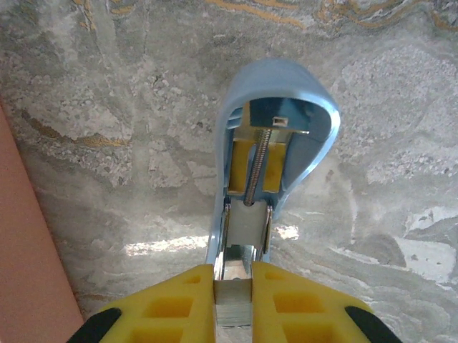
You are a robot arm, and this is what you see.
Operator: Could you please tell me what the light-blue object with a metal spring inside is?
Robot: It is an open stapler.
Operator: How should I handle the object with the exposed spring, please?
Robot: Gently, keeping fingers clear of the spring.
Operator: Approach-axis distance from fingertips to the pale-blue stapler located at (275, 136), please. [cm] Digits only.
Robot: 1.2
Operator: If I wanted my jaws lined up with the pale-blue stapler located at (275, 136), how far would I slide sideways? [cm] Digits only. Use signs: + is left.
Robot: -1.3
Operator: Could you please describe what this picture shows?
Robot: A gripper with yellow fingers reaches toward an open light-blue stapler lying on a grey, marble-patterned surface with brownish veins.
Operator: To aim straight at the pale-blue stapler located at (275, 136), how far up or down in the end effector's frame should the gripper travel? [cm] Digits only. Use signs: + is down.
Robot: -4.5
